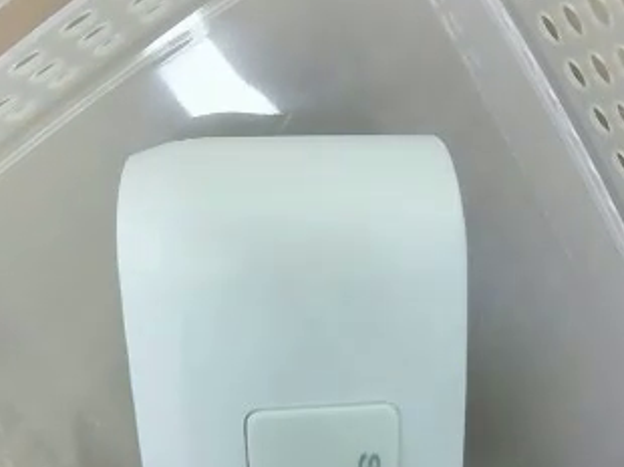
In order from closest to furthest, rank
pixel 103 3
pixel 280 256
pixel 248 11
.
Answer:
pixel 280 256, pixel 103 3, pixel 248 11

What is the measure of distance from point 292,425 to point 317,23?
0.341ft

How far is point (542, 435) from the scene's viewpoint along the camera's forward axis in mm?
188

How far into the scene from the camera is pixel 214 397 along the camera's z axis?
99mm

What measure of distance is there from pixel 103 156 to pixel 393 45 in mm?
74

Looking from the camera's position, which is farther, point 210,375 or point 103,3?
point 103,3

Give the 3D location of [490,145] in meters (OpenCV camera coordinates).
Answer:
(0.044, -0.022, 0.176)

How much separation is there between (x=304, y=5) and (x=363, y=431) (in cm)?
10.7

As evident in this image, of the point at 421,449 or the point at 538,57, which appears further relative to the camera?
the point at 538,57

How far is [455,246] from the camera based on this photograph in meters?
0.101

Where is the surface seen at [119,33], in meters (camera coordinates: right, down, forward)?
(-0.041, -0.045, 0.152)

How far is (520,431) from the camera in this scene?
187mm

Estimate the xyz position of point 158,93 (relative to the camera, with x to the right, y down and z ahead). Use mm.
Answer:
(-36, -34, 168)

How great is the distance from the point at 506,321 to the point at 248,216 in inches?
4.20

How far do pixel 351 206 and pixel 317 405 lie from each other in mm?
28

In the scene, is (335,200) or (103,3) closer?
(335,200)

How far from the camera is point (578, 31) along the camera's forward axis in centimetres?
14.4

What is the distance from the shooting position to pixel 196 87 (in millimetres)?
169

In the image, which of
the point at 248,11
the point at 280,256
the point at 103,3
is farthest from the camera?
the point at 248,11

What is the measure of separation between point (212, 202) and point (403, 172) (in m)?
0.027

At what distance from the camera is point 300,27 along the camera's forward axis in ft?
0.555

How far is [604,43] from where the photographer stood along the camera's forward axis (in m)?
0.137

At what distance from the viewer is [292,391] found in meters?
0.100
